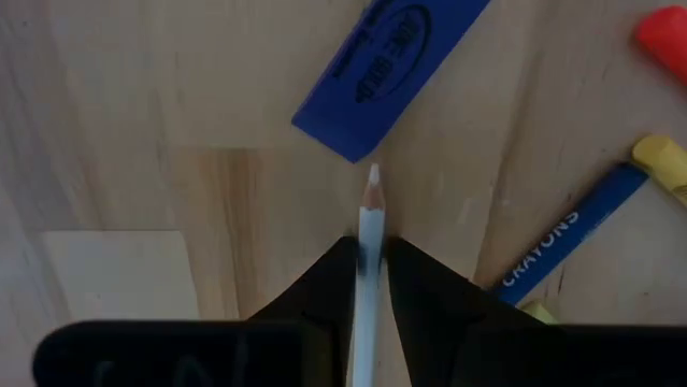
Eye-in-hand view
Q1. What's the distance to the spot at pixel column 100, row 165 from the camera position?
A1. 0.091 m

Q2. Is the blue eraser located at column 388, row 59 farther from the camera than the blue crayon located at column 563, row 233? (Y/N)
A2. N

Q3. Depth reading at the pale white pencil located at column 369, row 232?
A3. 0.102 m

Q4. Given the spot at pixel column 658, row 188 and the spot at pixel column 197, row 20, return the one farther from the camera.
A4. the spot at pixel column 658, row 188

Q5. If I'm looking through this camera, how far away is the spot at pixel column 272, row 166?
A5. 0.094 m

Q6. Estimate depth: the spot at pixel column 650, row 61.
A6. 0.087 m

